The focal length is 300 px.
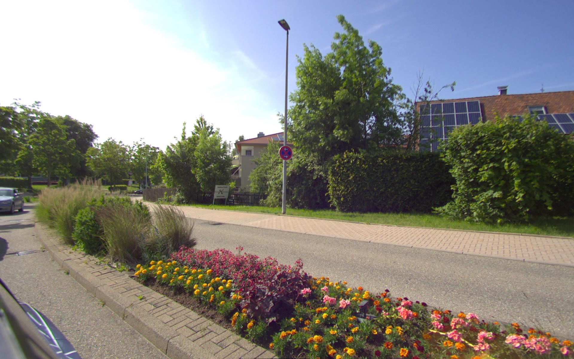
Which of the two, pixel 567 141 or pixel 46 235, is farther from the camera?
pixel 46 235

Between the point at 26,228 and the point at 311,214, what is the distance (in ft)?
35.0

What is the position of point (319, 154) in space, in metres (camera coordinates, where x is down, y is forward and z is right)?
(-1.11, 14.43, 1.80)

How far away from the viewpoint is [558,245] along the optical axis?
644 centimetres

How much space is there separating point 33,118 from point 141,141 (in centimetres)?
2611

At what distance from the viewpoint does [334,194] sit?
12220 millimetres

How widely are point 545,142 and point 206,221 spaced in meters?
11.7

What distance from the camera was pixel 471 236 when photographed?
763 cm

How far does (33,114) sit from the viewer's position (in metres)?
50.9

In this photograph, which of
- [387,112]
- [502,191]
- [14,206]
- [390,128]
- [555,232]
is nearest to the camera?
[555,232]

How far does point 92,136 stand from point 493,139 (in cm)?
8256

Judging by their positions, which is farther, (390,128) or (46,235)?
(390,128)

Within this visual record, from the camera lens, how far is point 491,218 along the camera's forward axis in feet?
27.4

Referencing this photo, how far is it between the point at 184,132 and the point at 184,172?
283 cm

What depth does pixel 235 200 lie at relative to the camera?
2023cm

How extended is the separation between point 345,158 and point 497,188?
5.12m

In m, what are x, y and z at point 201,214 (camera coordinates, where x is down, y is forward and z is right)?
(1.79, 15.10, -4.11)

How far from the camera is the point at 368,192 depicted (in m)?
11.6

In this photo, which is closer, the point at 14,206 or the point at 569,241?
the point at 569,241

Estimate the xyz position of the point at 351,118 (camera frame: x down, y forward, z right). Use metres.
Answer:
(-2.36, 12.20, 2.82)

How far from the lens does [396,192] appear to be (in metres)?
11.1

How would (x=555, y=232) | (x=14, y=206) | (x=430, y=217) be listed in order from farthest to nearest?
1. (x=14, y=206)
2. (x=430, y=217)
3. (x=555, y=232)

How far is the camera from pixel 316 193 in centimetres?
1361
